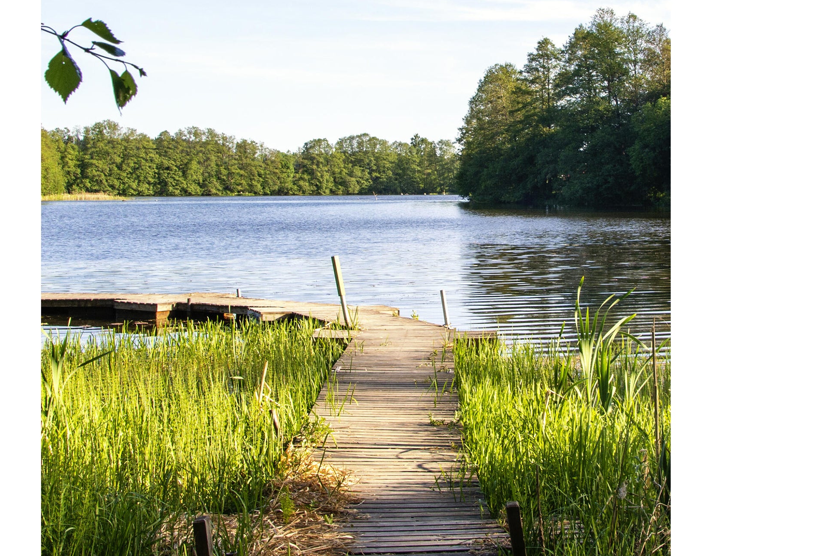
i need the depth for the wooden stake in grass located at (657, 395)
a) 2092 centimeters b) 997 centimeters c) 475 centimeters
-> c
